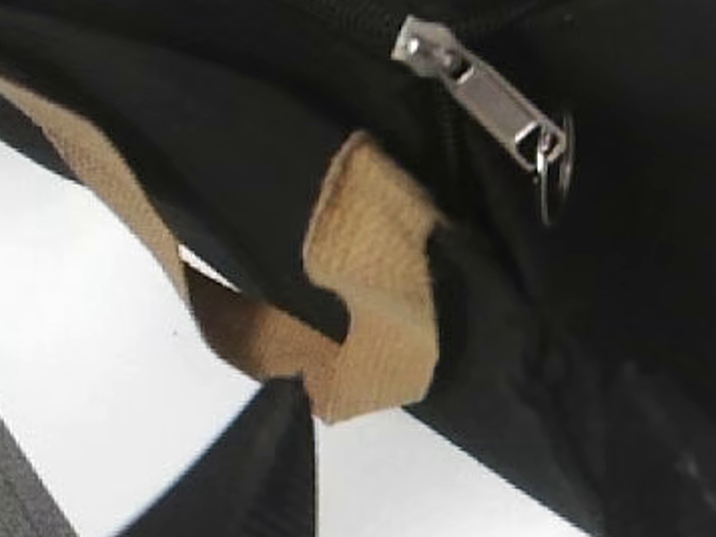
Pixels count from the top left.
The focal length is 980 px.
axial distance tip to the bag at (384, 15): 7.8 cm.
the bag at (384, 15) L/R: Left.
